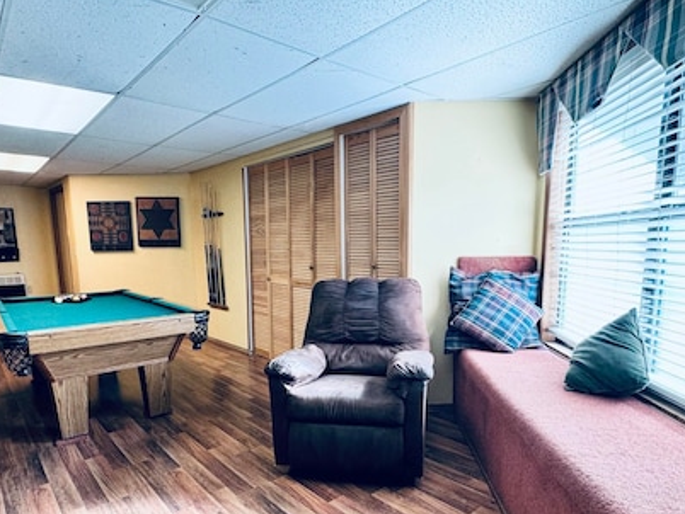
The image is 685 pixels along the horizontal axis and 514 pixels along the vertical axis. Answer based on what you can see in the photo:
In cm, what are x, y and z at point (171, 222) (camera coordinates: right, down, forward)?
(-231, -42, 595)

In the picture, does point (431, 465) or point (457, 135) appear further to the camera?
point (457, 135)

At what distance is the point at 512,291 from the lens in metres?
2.79

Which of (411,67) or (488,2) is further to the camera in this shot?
(411,67)

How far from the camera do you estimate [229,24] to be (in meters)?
1.99

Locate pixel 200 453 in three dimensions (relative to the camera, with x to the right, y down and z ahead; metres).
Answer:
(-0.86, 1.20, 2.48)

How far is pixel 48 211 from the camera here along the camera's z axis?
23.2 feet

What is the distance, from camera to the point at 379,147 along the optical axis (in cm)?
339

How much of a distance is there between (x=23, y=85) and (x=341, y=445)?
2713mm

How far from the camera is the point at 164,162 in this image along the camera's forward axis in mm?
5015

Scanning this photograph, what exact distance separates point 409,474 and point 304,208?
266 centimetres

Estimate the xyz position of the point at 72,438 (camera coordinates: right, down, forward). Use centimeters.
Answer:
(-173, 118, 265)

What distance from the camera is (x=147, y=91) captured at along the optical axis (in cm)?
275

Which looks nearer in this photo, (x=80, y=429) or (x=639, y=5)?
(x=639, y=5)

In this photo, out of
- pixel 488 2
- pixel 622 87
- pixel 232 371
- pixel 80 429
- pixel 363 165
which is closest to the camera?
pixel 488 2

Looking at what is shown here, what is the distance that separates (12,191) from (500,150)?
23.5 feet

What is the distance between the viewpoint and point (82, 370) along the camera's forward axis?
2.65m

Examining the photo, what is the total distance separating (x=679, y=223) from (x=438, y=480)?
1611 millimetres

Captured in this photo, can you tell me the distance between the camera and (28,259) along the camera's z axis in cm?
684

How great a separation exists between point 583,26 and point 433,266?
1556 millimetres

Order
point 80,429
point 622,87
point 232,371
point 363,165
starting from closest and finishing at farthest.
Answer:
point 622,87
point 80,429
point 363,165
point 232,371

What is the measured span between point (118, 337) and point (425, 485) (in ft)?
6.70

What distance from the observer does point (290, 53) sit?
2291 millimetres
